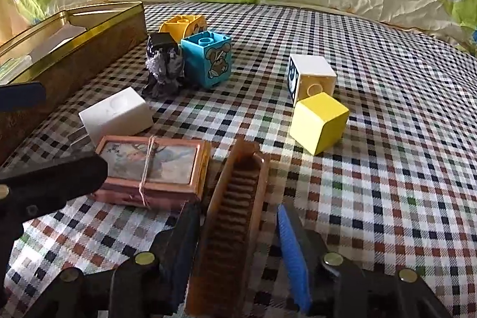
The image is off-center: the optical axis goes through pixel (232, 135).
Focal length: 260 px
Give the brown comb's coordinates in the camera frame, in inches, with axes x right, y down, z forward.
[-0.3, 2.5, 3.7]
